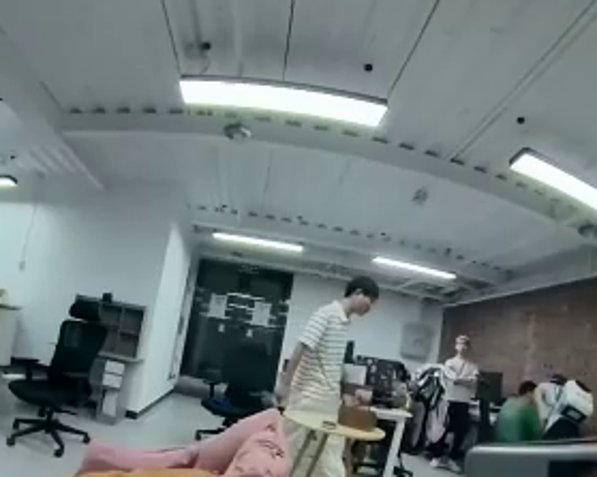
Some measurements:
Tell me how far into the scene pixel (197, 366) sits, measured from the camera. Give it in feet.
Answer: 14.8
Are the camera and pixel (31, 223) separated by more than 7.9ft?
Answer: yes
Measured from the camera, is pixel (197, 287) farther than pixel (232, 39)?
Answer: yes
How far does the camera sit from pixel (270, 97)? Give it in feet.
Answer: 6.2
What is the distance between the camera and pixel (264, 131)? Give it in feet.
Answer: 8.7
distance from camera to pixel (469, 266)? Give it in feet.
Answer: 16.4
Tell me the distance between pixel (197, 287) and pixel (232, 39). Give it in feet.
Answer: 12.3
